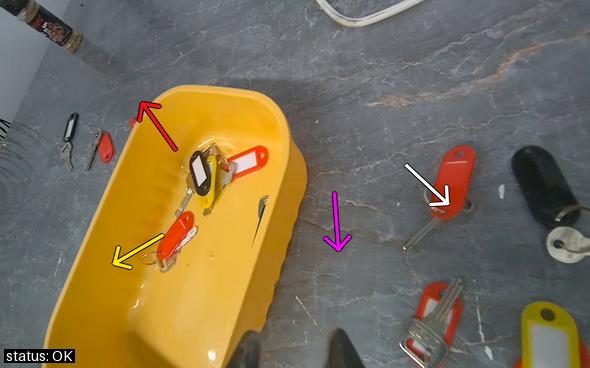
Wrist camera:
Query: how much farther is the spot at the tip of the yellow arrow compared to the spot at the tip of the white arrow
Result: About 0.078 metres.
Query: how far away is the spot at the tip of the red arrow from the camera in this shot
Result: About 0.371 metres.
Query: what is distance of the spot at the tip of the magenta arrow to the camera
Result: About 0.213 metres.
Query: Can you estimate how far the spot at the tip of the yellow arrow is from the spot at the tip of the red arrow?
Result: About 0.207 metres.
